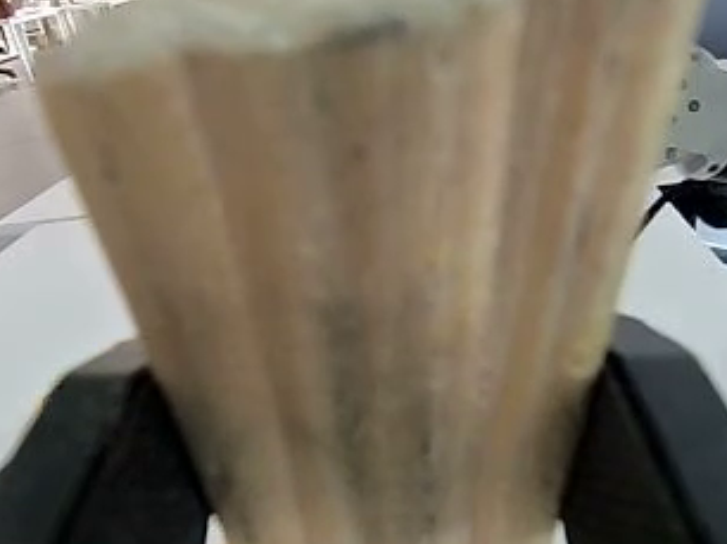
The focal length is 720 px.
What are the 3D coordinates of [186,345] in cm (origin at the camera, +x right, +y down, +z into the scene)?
(-1.6, 0.7, 6.6)

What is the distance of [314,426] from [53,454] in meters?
0.024

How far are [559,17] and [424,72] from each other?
10 millimetres

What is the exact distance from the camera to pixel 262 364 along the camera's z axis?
0.065 metres

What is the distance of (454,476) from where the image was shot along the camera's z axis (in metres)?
0.072

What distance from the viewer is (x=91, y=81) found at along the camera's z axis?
54 millimetres

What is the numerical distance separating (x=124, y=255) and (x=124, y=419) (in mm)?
15

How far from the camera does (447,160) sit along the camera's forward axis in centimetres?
5.6

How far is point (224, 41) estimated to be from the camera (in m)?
0.052

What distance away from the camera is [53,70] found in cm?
5.5

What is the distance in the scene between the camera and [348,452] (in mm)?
70

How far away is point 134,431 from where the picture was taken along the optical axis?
0.066 metres

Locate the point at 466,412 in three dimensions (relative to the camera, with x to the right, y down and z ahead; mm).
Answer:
(10, 13, 68)

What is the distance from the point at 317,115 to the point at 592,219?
25 millimetres

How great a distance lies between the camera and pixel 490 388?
0.068 meters

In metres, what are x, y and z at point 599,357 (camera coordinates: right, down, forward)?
(0.023, 0.008, 0.071)
